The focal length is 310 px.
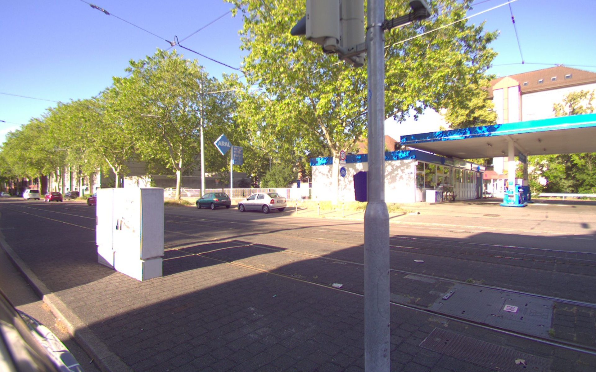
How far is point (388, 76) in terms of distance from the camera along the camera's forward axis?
1.91 metres

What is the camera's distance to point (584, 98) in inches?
1641

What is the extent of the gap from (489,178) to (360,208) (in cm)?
3869

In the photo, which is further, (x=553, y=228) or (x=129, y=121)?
(x=129, y=121)

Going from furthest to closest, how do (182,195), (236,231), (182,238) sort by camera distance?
(182,195)
(236,231)
(182,238)

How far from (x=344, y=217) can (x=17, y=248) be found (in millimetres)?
13758

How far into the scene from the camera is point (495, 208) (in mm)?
19502

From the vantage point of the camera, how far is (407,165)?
23.1 m

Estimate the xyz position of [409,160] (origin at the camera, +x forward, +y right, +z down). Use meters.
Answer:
(22.97, 8.59, -1.74)

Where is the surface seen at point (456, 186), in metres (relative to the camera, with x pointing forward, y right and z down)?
(31.22, 16.43, 0.17)

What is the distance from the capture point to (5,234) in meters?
10.6

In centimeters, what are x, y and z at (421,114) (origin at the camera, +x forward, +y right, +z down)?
(1884, 781, -416)

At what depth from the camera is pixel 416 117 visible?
814 inches

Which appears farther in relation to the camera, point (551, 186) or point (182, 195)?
point (551, 186)

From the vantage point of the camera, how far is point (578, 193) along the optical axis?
1682 inches

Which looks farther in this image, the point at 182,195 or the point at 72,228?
the point at 182,195

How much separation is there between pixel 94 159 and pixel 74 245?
4519 cm

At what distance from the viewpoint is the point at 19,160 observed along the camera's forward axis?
58.8 metres

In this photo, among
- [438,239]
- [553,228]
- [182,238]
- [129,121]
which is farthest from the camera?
[129,121]

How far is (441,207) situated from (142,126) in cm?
2764

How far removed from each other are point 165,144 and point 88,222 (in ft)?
78.3

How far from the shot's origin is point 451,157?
32568mm

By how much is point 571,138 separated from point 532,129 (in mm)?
5814
